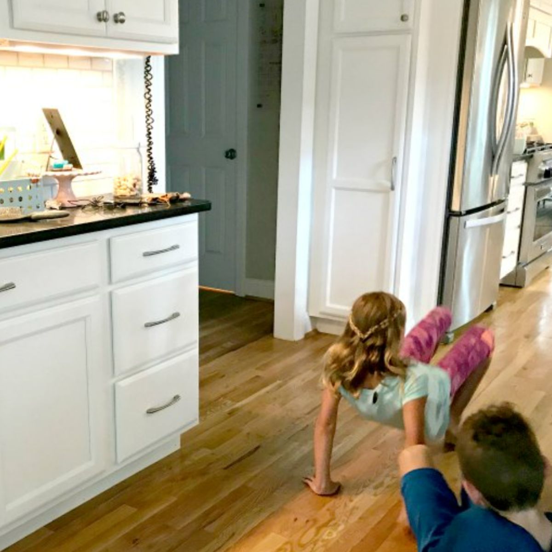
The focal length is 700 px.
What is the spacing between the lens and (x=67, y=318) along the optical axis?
6.63 feet

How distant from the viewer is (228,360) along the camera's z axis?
3.57m

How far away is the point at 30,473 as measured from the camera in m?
2.00

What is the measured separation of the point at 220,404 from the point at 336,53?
187cm

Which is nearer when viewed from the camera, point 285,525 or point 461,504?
point 461,504

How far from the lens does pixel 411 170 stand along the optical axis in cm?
358

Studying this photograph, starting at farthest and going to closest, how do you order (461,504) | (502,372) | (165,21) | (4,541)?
(502,372)
(165,21)
(4,541)
(461,504)

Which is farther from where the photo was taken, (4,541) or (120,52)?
(120,52)

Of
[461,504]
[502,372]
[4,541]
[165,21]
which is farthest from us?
[502,372]

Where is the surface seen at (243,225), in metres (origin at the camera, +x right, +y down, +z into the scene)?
(-0.22, -0.34, 4.73)

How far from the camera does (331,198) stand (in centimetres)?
378

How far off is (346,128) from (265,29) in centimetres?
119

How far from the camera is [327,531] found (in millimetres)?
2154

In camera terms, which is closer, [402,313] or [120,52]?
[402,313]

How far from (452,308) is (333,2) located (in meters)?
1.75

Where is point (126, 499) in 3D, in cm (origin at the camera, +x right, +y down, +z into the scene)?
(-49, 73, 230)

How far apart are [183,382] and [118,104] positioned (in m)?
1.16

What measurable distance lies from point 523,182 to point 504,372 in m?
2.02

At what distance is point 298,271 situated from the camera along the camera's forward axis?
3.84 m

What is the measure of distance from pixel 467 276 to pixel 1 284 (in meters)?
2.83

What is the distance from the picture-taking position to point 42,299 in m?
1.93

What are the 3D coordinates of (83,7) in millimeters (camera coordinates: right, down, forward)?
(-600, -840, 2191)

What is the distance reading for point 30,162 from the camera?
2.50 metres
